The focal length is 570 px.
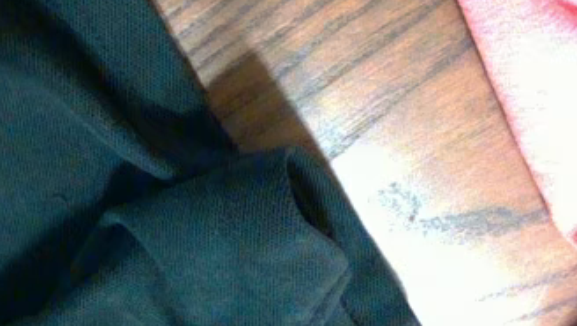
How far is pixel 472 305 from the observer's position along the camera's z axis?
0.187 meters

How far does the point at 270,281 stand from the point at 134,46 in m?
0.064

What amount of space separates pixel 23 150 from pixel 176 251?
47 millimetres

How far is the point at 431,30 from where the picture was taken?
0.148 metres

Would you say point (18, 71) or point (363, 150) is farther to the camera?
point (363, 150)

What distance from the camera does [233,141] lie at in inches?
5.86

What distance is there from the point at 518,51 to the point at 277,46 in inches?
2.15

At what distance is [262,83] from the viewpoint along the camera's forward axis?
14.4cm

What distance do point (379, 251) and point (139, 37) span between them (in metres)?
0.089

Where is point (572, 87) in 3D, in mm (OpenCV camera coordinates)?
(64, -17, 146)

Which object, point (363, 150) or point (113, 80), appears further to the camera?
point (363, 150)

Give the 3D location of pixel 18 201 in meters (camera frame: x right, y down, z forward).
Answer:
(-0.072, 0.010, 0.141)

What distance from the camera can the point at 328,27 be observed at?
0.142 metres

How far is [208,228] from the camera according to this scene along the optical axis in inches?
5.13

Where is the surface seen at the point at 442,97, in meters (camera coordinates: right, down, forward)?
(0.038, -0.016, 0.156)

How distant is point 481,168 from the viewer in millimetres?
167

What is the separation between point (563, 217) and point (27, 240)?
5.79 inches

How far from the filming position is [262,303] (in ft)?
0.466

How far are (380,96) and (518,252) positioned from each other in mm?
68

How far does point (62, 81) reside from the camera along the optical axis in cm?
12.7
